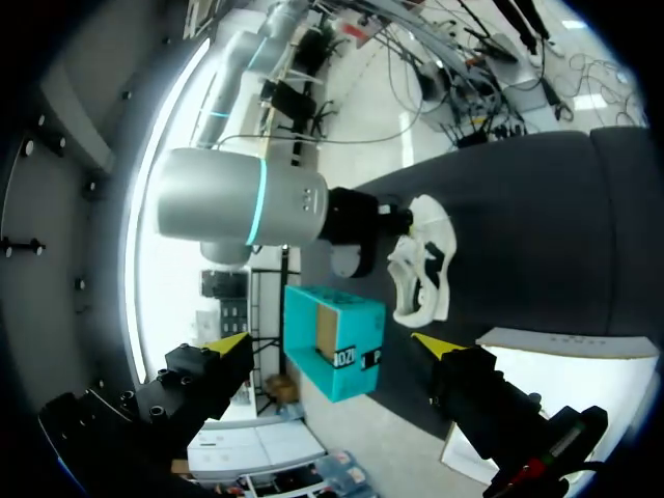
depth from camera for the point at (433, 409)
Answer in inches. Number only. 15.7
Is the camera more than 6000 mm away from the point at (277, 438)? No.
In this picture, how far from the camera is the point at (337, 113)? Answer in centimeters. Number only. 249.1
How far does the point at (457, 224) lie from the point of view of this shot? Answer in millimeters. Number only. 420
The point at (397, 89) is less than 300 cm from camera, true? Yes.
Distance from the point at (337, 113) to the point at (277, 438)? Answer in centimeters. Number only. 459.0
